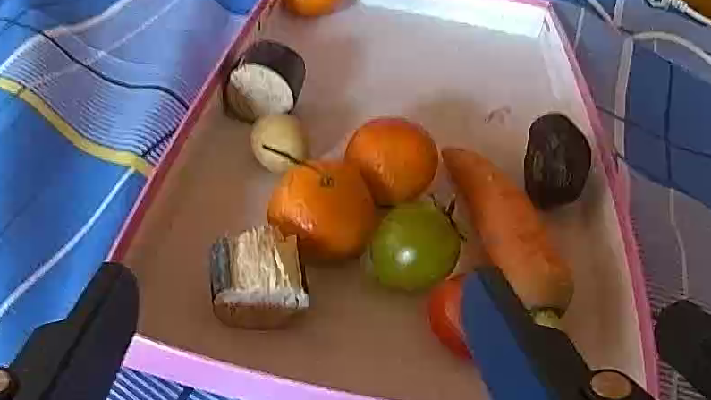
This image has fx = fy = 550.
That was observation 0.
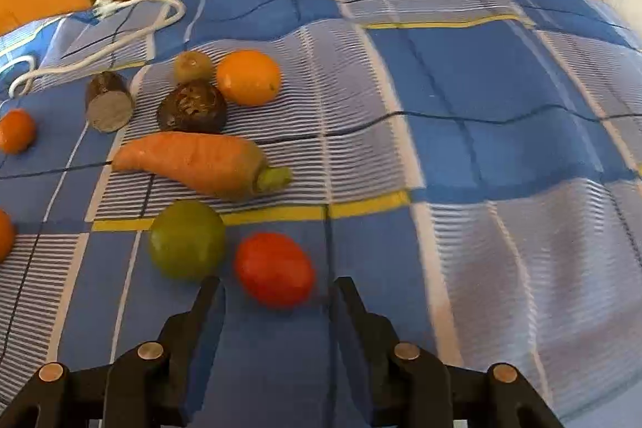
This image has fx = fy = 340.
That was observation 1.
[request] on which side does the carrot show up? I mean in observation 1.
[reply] left
